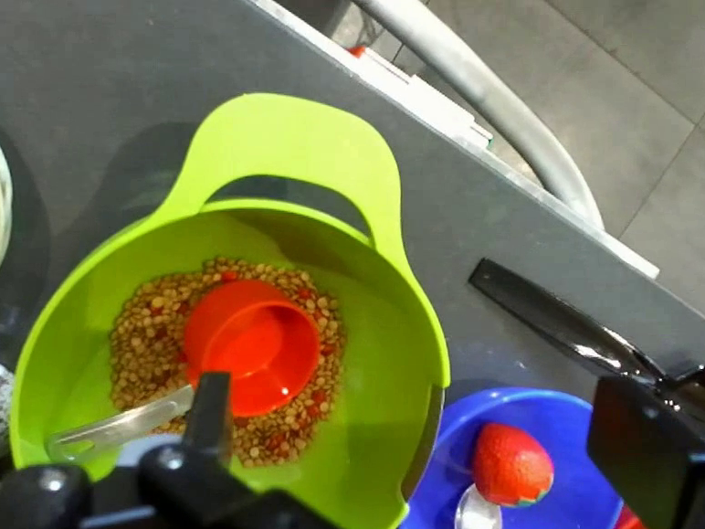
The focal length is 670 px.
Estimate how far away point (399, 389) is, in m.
0.333
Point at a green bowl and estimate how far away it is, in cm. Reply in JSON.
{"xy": [268, 135], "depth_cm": 25.8}
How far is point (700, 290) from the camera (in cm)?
149.8
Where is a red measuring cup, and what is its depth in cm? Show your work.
Pixel: (252, 334)
Opposite edges: (195, 306), (303, 387)
Apparent size = √((303 - 195)² + (387 - 306)²) = 135 px
Real size ≈ 6.9 cm
Distance from the camera = focal length · real size / apparent size = 670 · 6.9 / 135 = 34.2 cm
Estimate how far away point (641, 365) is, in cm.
39.7
